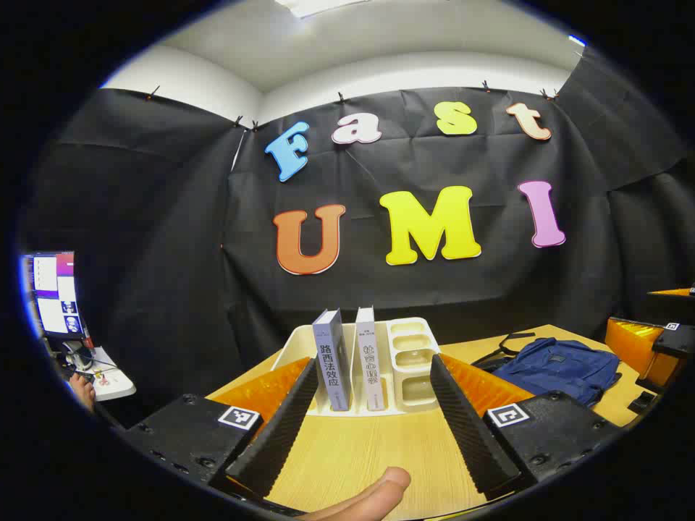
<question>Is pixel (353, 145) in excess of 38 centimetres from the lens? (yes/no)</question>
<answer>Yes</answer>
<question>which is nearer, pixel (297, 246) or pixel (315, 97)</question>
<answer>Pixel (297, 246)</answer>
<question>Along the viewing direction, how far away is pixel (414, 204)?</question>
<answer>Roughly 80.8 centimetres</answer>
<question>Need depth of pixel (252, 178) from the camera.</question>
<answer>Roughly 97.6 centimetres</answer>
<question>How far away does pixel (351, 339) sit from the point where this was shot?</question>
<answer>Roughly 55.9 centimetres</answer>
